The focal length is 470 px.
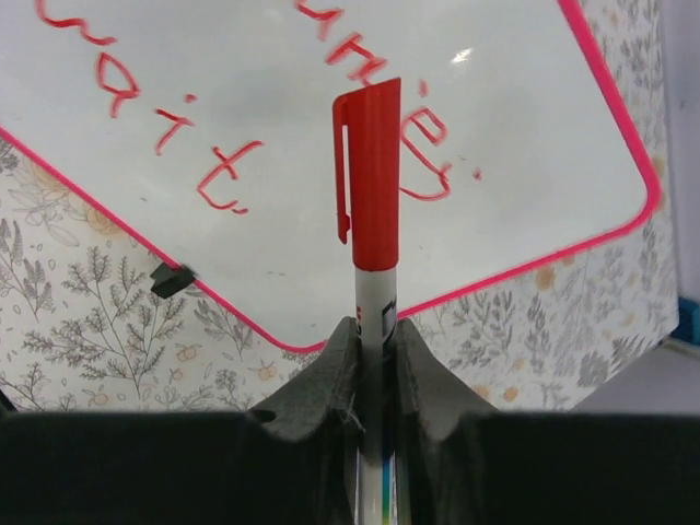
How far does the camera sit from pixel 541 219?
0.797 ft

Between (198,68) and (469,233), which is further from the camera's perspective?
(469,233)

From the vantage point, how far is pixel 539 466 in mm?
30

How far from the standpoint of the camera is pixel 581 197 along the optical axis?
229 millimetres

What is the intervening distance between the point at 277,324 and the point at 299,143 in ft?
0.52

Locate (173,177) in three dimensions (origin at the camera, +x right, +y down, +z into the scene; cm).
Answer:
(-10.1, -4.8, 27.8)

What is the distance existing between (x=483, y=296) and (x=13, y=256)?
40.1 centimetres

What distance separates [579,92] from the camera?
7.68 inches

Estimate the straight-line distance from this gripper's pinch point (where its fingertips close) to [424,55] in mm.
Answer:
123

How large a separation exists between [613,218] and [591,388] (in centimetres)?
46.1

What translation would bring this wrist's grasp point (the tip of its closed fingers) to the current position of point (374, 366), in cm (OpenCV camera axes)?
(-0.3, 0.2, -5.1)

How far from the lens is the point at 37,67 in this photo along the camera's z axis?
9.64 inches

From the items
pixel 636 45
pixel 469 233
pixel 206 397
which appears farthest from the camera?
pixel 636 45

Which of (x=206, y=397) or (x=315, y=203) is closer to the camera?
(x=315, y=203)

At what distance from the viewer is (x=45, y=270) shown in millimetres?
328

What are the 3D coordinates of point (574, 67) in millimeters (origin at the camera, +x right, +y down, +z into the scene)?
(93, -80, 189)

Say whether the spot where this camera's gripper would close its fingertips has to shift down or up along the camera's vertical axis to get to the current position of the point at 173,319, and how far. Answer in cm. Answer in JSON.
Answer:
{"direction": "down", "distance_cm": 2.4}

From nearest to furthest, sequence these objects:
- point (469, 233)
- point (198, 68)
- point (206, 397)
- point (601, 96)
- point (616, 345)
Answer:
1. point (601, 96)
2. point (198, 68)
3. point (469, 233)
4. point (206, 397)
5. point (616, 345)

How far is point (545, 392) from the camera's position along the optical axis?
0.57 metres

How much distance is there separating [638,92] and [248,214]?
0.48 m

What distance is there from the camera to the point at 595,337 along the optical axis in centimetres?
58.6

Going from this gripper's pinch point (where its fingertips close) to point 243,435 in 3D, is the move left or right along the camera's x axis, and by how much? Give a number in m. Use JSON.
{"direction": "left", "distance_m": 0.016}

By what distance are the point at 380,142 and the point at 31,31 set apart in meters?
0.22

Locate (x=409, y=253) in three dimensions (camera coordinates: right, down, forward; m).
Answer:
(0.036, -0.005, 0.281)

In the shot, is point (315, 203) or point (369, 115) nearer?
point (369, 115)

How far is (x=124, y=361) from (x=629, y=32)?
582mm

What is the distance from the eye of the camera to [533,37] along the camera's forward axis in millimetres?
186
